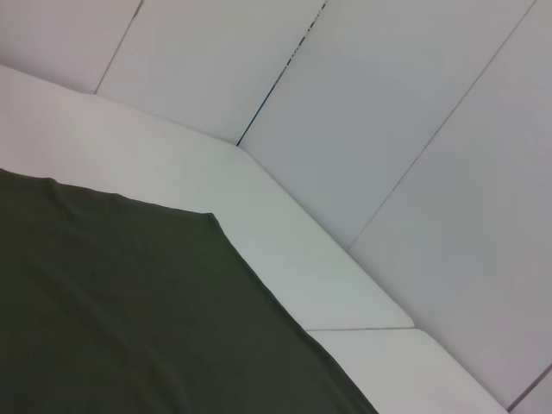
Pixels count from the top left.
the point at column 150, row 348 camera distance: 18 in
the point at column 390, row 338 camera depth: 31 in
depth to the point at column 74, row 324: 17 in
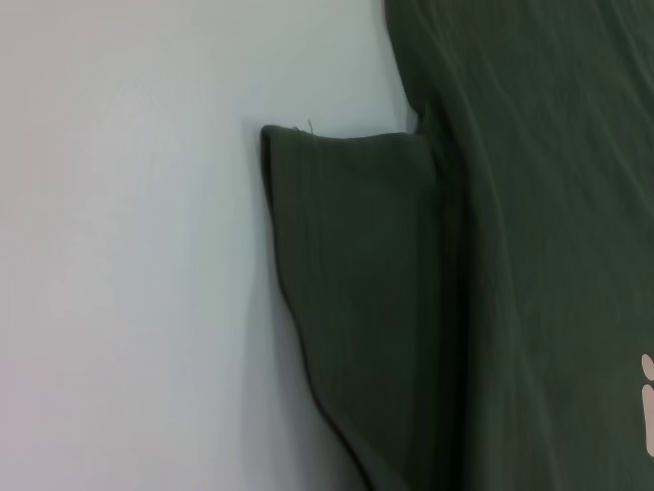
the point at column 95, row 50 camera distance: 8 in
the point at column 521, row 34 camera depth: 14 in
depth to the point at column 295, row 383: 8 in
